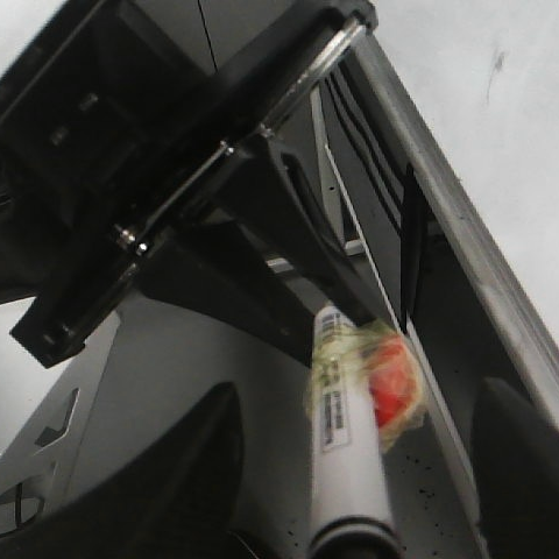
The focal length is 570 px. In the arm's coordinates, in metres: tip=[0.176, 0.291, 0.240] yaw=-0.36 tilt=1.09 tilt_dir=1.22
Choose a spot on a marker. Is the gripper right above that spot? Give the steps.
Marker: at (347, 454)
Spot straight below the gripper: (367, 423)
Gap right in the image ~ -0.004 m
Gap up in the image ~ -0.008 m
Image right, in the arm's axes = (cos(yaw), sin(yaw)) = (cos(-0.36), sin(-0.36)) = (0.936, -0.352)
Image up, in the arm's axes = (-sin(yaw), cos(yaw)) = (0.352, 0.936)
Move = gap right * image right + gap up * image up = -0.004 * (0.936, -0.352) + (-0.008) * (0.352, 0.936) = (-0.007, -0.006) m
New position = tip + move = (0.176, 0.291) + (-0.007, -0.006) = (0.169, 0.285) m
Distance to move = sqrt((-0.007)**2 + (-0.006)**2) = 0.009 m
Lined up (within 0.02 m)? 0.009 < 0.02, so yes
